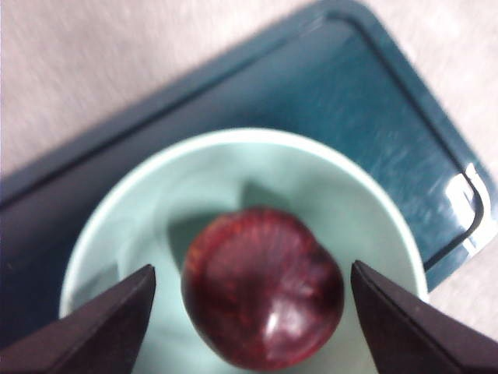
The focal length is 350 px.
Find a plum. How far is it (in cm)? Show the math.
Position in the image: (264, 298)
Edges: (206, 226), (314, 352)
Apparent size = √((314 − 206)² + (352 − 226)²) = 166 px
Physical size ≈ 5.8 cm
Depth = focal length × physical size ÷ apparent size = 350 × 5.8 ÷ 166 = 12.2 cm
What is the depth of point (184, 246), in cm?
17.0
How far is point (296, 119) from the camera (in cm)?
19.0
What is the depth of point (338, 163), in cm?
13.9
